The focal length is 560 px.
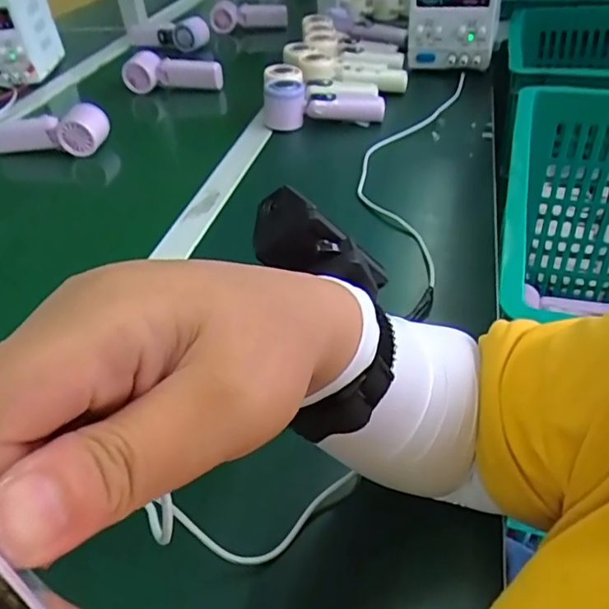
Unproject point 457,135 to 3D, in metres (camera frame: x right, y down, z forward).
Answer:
(0.200, -0.220, 0.726)

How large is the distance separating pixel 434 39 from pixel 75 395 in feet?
3.178

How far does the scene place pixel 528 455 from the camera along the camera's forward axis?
0.256m

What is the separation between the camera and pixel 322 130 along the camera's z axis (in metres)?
0.803

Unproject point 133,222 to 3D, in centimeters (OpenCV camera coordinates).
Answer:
(-27.0, -13.0, 88.2)

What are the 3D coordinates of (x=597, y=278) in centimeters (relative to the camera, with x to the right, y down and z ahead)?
(43.9, -3.9, 83.7)

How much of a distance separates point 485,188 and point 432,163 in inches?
3.20

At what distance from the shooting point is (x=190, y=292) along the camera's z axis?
0.132 metres

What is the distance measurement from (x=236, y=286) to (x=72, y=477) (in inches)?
2.42

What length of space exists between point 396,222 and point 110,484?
0.507 m

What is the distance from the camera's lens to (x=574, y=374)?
0.782 ft

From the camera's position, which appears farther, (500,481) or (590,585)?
(500,481)

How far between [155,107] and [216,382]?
100.6 centimetres

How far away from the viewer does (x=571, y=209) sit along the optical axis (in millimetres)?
784

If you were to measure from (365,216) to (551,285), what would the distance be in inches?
16.40

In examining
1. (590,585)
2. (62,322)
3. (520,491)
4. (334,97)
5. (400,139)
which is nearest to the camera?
(62,322)

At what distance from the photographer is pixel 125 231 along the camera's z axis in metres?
0.889

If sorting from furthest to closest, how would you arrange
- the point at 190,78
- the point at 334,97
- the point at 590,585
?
the point at 190,78
the point at 334,97
the point at 590,585

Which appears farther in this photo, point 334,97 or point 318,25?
point 318,25

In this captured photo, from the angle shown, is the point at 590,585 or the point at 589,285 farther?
the point at 589,285

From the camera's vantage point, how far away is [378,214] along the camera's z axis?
0.605m

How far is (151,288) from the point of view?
128 millimetres

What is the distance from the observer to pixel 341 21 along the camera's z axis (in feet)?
3.650
